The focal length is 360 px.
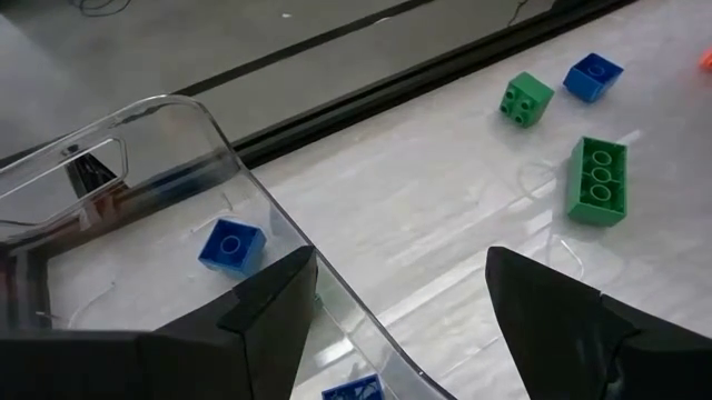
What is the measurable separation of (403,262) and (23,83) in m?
2.42

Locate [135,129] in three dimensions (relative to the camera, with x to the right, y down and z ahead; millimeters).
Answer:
(-130, -43, 208)

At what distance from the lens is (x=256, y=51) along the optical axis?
5.897 ft

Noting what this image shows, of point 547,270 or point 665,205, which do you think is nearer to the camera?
point 547,270

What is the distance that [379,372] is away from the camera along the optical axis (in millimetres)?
222

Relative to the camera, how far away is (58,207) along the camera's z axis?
0.831 feet

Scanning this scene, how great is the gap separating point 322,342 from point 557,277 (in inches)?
7.19

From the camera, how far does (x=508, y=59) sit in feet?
1.17

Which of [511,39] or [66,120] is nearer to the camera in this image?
[511,39]

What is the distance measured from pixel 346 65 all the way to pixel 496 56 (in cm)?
141.3

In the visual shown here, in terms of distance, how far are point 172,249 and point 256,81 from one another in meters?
1.53

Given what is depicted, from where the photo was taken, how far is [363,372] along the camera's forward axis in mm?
223

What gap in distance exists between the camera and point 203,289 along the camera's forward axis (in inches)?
10.06

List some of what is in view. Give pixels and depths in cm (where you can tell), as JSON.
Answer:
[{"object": "small blue block", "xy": [231, 245], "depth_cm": 25.1}, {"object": "small clear container", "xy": [239, 167]}]

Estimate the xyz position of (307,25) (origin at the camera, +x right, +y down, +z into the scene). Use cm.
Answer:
(-27.1, -94.0, 188.2)

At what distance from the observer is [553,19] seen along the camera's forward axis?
0.37 m

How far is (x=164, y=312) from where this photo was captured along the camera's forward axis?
0.815 ft

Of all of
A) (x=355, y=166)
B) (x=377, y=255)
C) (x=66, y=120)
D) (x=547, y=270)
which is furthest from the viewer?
(x=66, y=120)
